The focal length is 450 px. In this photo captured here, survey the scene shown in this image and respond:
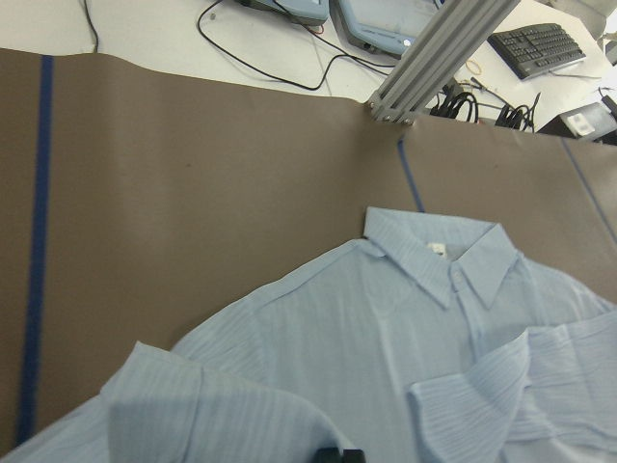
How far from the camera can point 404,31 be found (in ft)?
2.874

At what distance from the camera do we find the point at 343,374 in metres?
0.389

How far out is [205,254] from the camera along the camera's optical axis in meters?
0.390

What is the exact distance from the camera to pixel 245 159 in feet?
1.507

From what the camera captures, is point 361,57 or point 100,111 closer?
point 100,111

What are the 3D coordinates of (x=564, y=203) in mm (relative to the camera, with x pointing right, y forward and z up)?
(400, 702, 49)

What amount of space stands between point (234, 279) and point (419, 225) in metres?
0.242

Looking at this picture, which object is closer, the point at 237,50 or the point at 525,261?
the point at 525,261

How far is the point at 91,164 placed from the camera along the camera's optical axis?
38.2cm

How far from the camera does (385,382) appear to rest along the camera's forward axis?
1.318 ft

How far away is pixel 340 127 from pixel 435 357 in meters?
0.286

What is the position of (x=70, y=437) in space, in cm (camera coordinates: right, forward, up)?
(-13.1, 24.5, -11.2)

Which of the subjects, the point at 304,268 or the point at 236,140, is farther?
the point at 236,140

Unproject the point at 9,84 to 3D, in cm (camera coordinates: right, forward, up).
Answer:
(-25.8, 38.4, 12.9)

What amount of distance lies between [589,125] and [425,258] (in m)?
0.733

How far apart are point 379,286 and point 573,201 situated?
17.69 inches

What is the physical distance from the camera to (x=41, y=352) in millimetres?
301

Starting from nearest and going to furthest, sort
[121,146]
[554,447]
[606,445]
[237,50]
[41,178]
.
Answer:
[41,178]
[121,146]
[554,447]
[606,445]
[237,50]

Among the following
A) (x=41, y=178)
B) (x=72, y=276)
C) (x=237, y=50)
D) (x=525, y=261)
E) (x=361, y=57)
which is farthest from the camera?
(x=361, y=57)

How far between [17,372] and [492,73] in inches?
44.11

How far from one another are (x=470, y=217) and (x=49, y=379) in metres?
0.490

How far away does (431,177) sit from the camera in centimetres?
58.1

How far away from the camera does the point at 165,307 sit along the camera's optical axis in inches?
13.89
